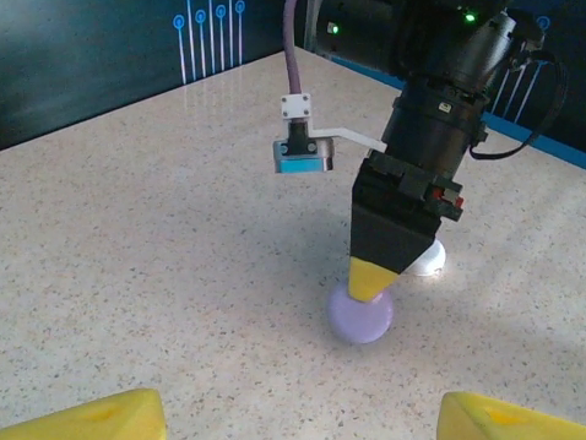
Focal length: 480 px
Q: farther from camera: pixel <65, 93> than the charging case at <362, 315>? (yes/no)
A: Yes.
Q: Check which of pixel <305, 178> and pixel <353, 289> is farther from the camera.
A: It would be pixel <305, 178>.
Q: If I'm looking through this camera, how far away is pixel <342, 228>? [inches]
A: Roughly 18.9 in from the viewpoint.
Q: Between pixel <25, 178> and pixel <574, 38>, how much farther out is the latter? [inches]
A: About 4.0 in further away.
